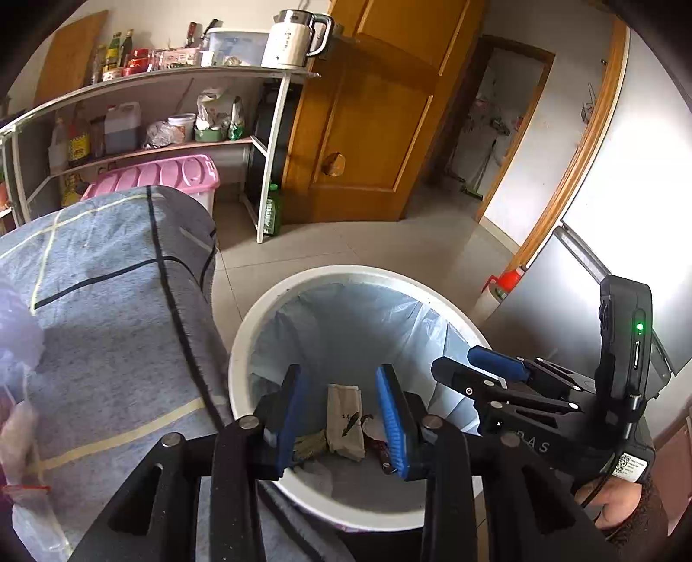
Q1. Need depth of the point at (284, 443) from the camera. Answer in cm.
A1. 7 centimetres

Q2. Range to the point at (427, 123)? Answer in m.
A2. 1.11 metres

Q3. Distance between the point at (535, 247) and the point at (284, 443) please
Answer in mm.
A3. 1206 millimetres

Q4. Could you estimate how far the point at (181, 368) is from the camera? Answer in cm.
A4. 15 centimetres

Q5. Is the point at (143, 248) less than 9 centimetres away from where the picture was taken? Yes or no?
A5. no

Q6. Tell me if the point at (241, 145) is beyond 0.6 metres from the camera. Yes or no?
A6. yes

